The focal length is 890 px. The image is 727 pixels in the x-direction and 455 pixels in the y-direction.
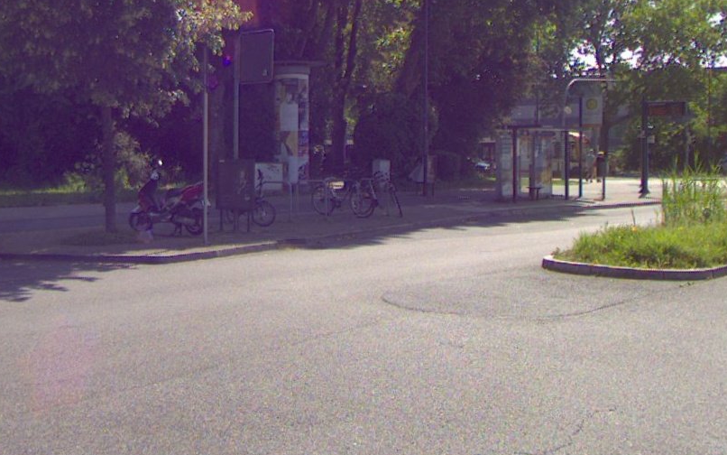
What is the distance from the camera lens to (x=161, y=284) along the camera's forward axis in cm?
950

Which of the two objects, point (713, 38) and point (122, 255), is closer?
point (122, 255)

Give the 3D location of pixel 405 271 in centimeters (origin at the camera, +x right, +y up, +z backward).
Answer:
(45, -49, -1091)

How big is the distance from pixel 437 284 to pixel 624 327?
211 centimetres

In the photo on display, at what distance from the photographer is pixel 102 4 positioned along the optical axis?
41.7 ft

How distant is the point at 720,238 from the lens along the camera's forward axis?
495 inches

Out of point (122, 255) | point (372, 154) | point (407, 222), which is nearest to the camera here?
point (122, 255)

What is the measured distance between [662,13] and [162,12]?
72.6 metres

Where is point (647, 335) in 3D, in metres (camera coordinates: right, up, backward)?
(2.14, -0.79, -7.61)

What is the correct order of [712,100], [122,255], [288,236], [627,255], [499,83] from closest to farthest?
[627,255] < [122,255] < [288,236] < [499,83] < [712,100]

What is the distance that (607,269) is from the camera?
1121 cm

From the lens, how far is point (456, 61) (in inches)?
1556

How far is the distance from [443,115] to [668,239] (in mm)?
31456

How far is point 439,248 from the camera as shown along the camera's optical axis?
45.8 ft

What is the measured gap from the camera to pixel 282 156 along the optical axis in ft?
97.6

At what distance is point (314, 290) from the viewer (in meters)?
9.17

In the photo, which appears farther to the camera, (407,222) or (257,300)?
(407,222)

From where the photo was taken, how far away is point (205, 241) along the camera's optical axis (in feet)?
44.3

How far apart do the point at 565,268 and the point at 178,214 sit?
7.09 m

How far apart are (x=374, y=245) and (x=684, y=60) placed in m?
72.4

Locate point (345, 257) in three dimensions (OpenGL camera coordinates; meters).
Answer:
(-0.27, -0.39, -12.20)

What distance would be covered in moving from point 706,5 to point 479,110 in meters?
51.1

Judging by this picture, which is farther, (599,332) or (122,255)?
(122,255)
